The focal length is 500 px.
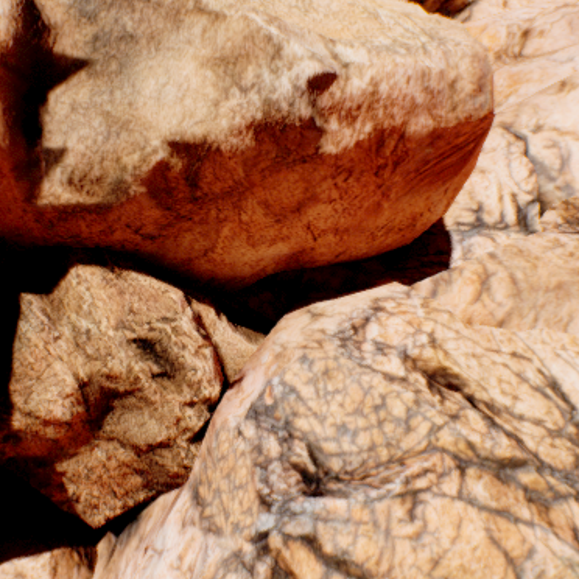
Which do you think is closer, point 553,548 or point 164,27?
point 164,27

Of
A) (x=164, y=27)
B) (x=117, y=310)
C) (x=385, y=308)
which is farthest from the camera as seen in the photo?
(x=385, y=308)

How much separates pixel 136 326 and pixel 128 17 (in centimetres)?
470

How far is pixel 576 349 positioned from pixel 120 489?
878cm

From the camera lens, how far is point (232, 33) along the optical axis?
218 inches

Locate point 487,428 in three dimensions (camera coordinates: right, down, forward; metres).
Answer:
(2.67, 1.88, 7.49)

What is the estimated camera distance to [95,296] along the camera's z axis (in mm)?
8071

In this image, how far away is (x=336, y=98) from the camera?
19.8ft

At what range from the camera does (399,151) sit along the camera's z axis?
22.7 feet

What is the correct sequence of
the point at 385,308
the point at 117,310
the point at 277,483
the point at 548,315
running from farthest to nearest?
the point at 548,315, the point at 385,308, the point at 117,310, the point at 277,483

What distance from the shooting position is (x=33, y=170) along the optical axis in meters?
6.38

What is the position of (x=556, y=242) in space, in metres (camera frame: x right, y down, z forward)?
(4.90, -0.95, 10.01)

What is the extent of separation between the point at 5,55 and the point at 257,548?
7.07 m

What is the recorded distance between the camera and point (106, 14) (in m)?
5.95

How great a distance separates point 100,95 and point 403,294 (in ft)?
20.0

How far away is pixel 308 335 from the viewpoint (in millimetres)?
8398

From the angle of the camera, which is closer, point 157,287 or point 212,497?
point 212,497

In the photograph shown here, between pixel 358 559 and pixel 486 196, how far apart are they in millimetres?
8066

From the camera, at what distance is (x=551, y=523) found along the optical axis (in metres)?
7.07

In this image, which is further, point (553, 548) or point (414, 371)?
point (414, 371)

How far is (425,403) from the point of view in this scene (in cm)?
747

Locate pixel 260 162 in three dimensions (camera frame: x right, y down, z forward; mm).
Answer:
(-409, -1696, 6480)

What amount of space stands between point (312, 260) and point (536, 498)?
4.88 m
